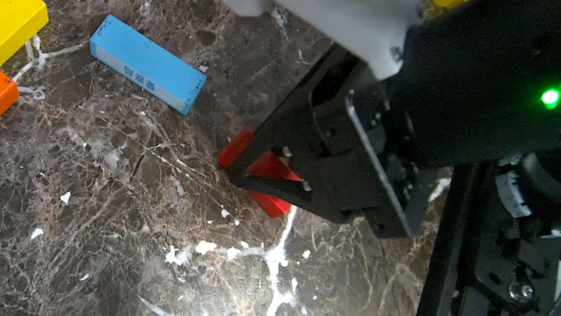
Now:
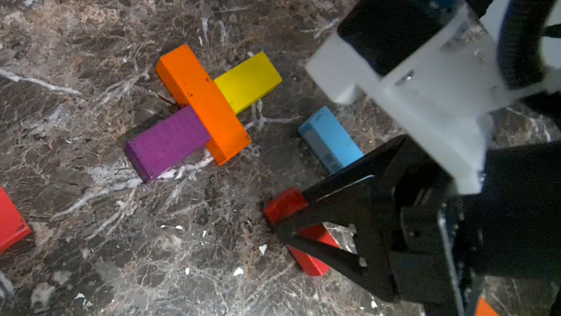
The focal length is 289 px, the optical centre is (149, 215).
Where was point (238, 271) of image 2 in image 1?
[36, 233]
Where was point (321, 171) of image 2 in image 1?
[130, 88]
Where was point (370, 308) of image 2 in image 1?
[221, 219]
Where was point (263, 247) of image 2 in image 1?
[66, 195]
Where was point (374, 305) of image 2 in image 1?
[225, 213]
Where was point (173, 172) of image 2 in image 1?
out of view
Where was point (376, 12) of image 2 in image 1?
out of view
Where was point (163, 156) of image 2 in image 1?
out of view
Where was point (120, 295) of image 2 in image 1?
out of view
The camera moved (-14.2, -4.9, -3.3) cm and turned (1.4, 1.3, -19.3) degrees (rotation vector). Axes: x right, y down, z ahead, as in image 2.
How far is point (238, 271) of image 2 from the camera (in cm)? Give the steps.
Same point in image 1: (36, 233)
Lens distortion: small
With the camera's turn undone = (36, 233) rotated by (-1.4, -1.3, 19.3) degrees = (28, 200)
Parallax in x = 28 - 238 = -210 px
Pixels from centre = 28 - 149 = -121 px
Depth = (focal length · move right - pixels from centre · move ahead) / parallax = (289 · (-14.2) - (-121) · (-3.3)) / (-210) = (-4103.8 - 399.3) / (-210) = -4503.1 / (-210) = 21.4 cm
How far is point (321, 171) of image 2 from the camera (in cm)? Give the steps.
Same point in image 1: (130, 88)
Lens distortion: small, but non-square pixels can throw off triangulation
Estimated depth ≈ 25.6 cm
